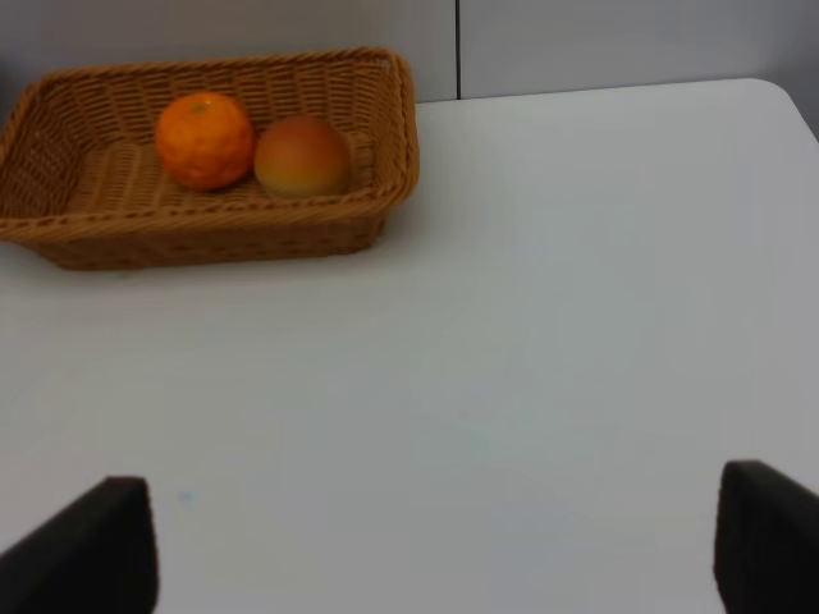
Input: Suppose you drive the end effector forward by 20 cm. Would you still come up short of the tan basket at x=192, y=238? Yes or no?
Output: Yes
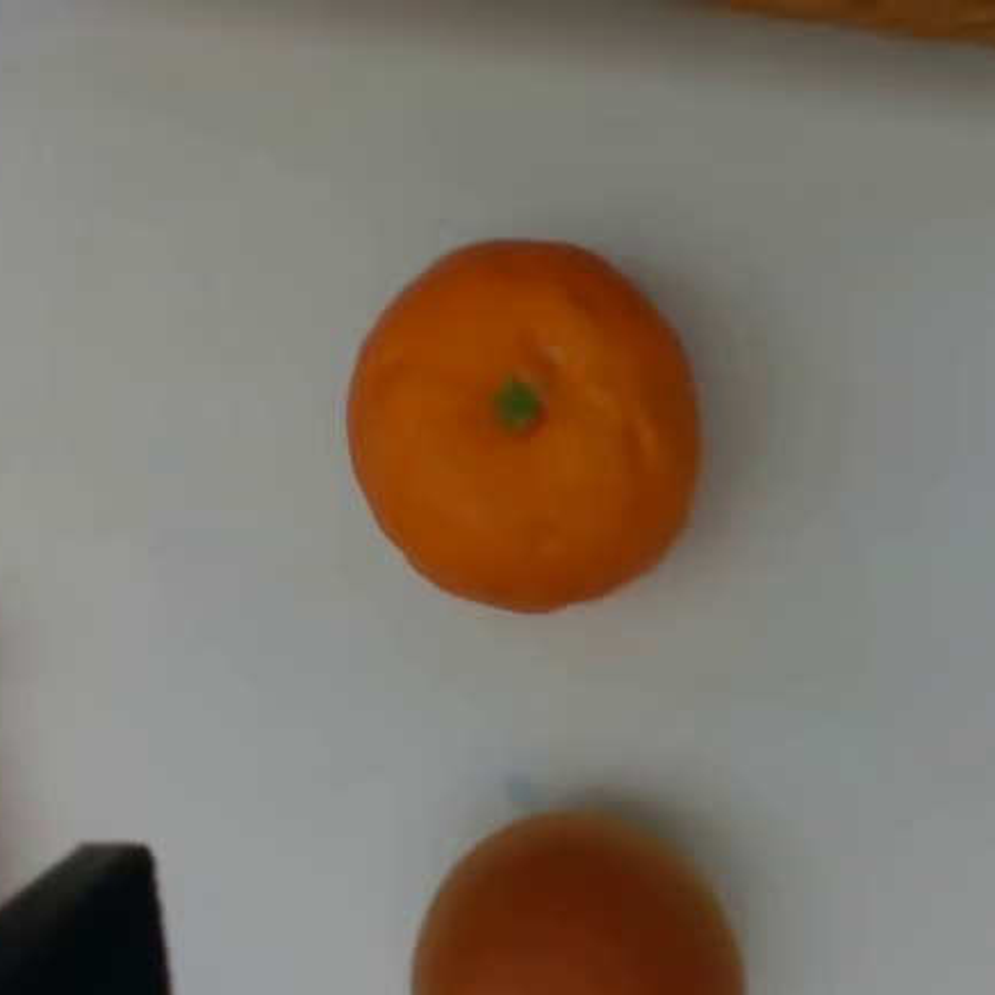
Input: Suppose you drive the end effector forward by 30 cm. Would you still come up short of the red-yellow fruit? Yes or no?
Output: No
